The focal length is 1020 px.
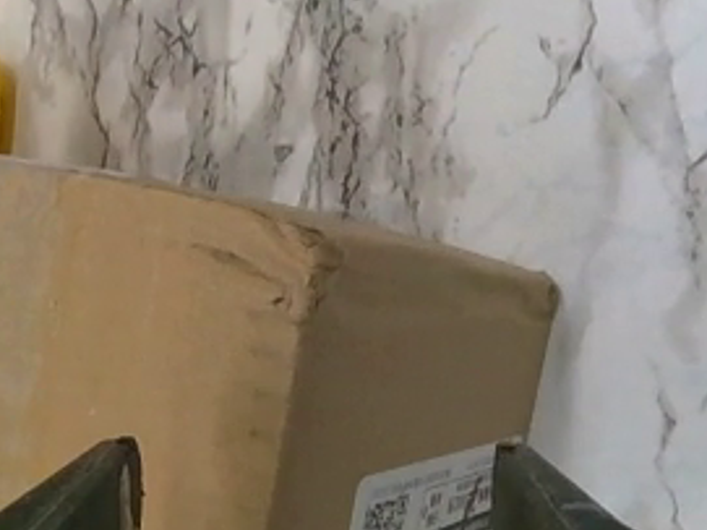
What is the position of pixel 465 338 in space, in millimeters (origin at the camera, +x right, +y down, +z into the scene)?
(23, 15, 206)

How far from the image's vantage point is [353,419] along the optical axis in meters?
0.174

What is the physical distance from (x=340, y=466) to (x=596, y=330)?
92 millimetres

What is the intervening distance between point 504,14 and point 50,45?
6.51 inches

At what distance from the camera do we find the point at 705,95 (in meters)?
0.231

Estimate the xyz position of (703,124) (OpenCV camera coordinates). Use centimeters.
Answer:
(7.8, -3.1, 23.1)

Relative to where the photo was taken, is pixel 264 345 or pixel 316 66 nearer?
pixel 264 345

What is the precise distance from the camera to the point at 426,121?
0.883ft

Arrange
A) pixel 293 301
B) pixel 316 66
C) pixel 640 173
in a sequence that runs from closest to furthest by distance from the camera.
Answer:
1. pixel 293 301
2. pixel 640 173
3. pixel 316 66

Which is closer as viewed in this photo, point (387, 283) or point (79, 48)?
point (387, 283)

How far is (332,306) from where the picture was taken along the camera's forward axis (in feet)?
0.537

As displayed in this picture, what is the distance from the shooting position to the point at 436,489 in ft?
0.680

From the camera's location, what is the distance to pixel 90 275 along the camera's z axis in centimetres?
18.3

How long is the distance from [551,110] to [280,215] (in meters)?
0.108

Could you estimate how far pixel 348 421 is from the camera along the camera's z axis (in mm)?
173

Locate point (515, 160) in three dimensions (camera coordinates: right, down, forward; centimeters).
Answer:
(4.0, -2.5, 25.5)

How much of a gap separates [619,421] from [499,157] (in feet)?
0.233

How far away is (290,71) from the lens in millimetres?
293

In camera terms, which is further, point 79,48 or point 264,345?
point 79,48

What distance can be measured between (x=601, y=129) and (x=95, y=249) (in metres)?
0.124

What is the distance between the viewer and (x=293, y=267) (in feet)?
0.524

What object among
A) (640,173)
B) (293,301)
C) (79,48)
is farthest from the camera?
(79,48)

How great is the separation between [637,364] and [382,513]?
7.9cm
